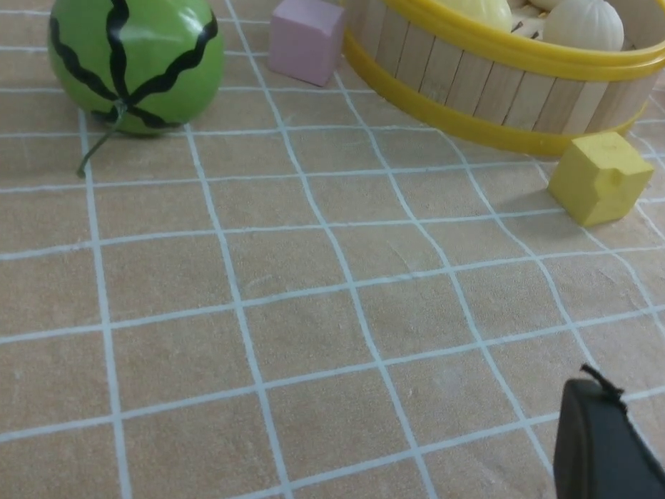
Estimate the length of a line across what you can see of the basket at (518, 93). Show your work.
Real span ≈ 17.4 cm
Opposite edges: (361, 77), (657, 77)
Span in pixels = 657 - 361 = 296 px
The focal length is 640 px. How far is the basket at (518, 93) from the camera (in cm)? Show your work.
Depth = focal length × real span / span in pixels = 640 × 17.4 / 296 = 37.6 cm
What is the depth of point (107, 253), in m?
0.25
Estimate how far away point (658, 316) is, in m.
0.31
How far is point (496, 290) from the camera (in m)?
0.29
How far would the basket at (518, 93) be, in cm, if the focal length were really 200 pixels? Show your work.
Depth = focal length × real span / span in pixels = 200 × 17.4 / 296 = 11.8 cm
